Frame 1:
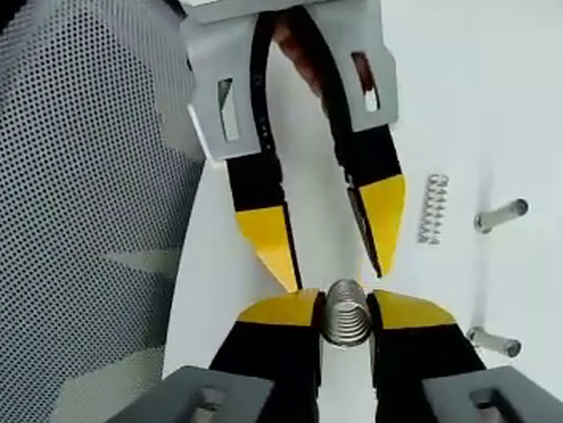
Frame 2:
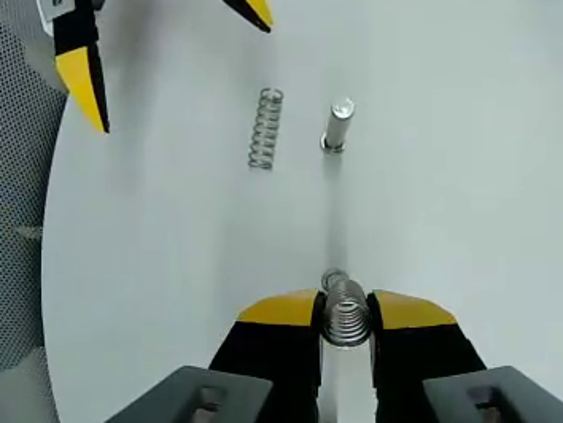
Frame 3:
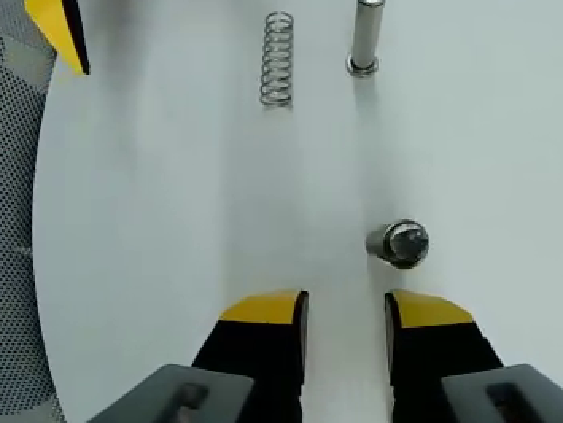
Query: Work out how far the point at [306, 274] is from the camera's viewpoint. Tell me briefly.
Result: It's about 15.3 cm away.
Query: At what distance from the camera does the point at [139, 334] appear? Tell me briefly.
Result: It's roughly 15.8 cm from the lens.
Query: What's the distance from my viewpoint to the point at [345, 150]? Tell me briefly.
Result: Its depth is about 16.1 cm.
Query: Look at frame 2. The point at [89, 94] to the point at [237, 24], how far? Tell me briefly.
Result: It comes to 14.6 cm.
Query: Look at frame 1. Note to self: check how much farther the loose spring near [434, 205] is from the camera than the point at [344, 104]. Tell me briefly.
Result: by 10.9 cm
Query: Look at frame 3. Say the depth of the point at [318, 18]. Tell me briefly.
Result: 17.7 cm, roughly.
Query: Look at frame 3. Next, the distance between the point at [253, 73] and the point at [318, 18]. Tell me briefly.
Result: Best guess: 5.4 cm.
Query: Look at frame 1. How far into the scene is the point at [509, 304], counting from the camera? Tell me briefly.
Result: 21.2 cm from the camera.
